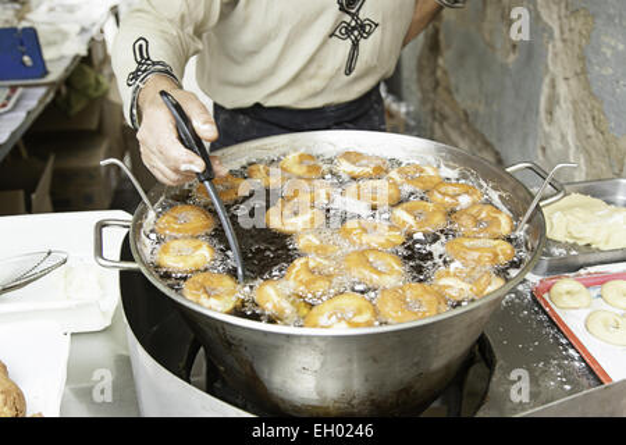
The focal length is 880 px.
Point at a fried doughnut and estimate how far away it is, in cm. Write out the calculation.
Pixel: (409, 303)
Edge pixels: (376, 306), (444, 301)
Size in the image = sqrt((444 - 376)^2 + (306 - 301)^2) = 68 px
Real size: about 9.0 cm
Depth = focal length * real size / size in the image = 880 * 9.0 / 68 = 116.5 cm
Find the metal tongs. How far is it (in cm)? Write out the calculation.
Pixel: (205, 175)
Edge pixels: (167, 92), (244, 278)
Size in the image = sqrt((244 - 167)^2 + (278 - 92)^2) = 201 px
Real size: about 27.7 cm
Depth = focal length * real size / size in the image = 880 * 27.7 / 201 = 121.3 cm
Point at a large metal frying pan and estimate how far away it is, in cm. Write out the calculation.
Pixel: (347, 352)
Edge pixels: (209, 356), (543, 235)
Size in the image = sqrt((543 - 209)^2 + (356 - 235)^2) = 355 px
Real size: about 46.1 cm
Depth = focal length * real size / size in the image = 880 * 46.1 / 355 = 114.3 cm
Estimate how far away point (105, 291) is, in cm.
139.5
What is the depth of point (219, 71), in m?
1.81
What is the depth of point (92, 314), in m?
1.32
